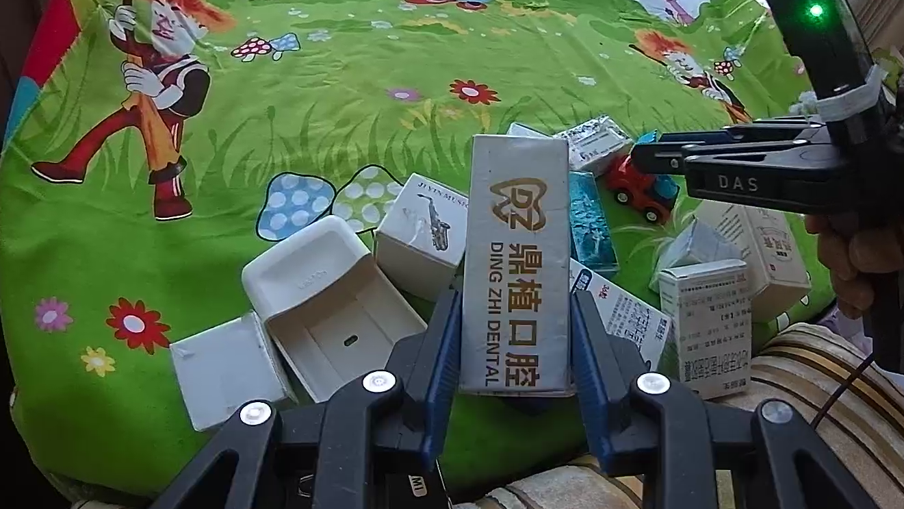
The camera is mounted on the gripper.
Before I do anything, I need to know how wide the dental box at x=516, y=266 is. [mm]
29 mm
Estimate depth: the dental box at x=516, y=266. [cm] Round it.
12 cm
